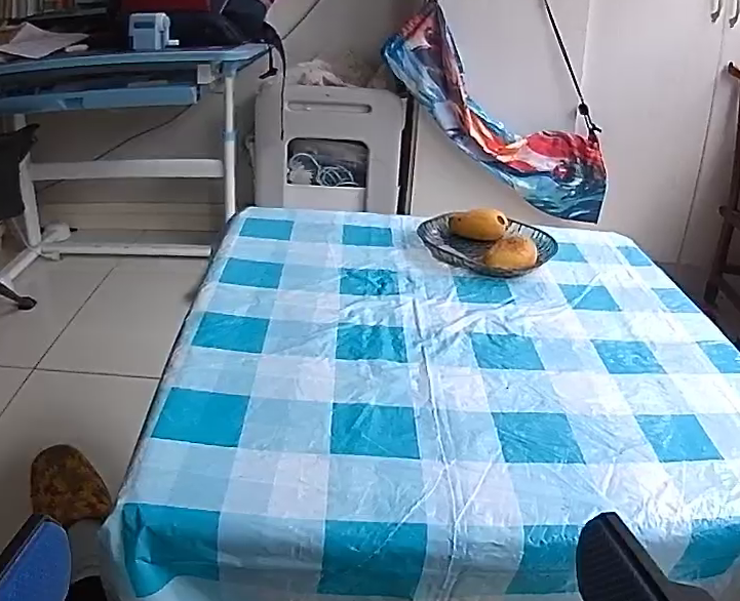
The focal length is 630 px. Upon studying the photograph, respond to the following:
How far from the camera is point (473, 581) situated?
1.048ft

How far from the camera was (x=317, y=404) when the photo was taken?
412 mm

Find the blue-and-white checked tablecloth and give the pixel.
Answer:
(458, 396)

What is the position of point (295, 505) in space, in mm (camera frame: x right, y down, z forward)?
(-39, 109, 323)

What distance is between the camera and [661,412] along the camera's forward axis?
42.7 cm

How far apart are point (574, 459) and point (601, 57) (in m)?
1.307

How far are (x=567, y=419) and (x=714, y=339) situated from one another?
0.229 meters

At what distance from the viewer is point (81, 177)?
5.468ft

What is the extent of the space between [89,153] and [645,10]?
1.518 metres

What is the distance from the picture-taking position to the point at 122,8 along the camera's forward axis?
1.117 m

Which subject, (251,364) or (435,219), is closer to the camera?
(251,364)

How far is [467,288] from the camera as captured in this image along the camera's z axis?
1.951ft

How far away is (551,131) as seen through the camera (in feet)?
4.808

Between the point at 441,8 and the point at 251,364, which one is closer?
the point at 251,364

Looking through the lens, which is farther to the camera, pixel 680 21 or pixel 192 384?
pixel 680 21

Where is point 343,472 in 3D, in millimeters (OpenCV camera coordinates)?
(-15, 98, 352)

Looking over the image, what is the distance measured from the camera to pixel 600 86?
142.5 centimetres

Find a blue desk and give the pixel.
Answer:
[109,73]

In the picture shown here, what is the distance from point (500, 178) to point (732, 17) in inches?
31.29
